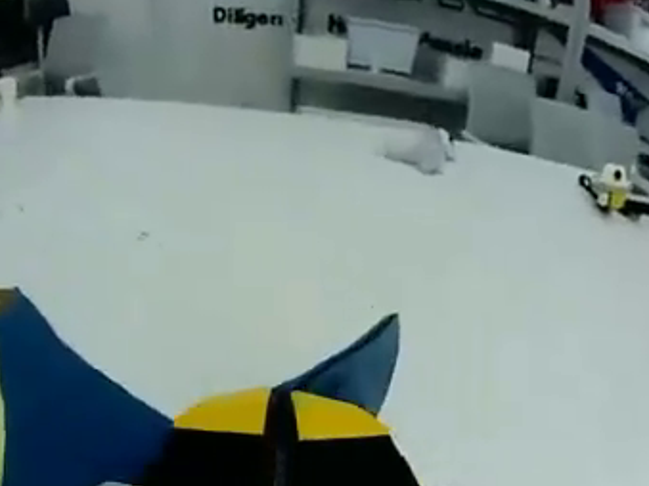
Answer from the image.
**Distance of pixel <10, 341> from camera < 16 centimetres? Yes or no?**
No

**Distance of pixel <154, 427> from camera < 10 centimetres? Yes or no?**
No

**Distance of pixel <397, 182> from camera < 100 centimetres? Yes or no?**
Yes

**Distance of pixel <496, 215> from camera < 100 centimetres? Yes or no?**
Yes

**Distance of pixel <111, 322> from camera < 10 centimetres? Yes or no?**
No

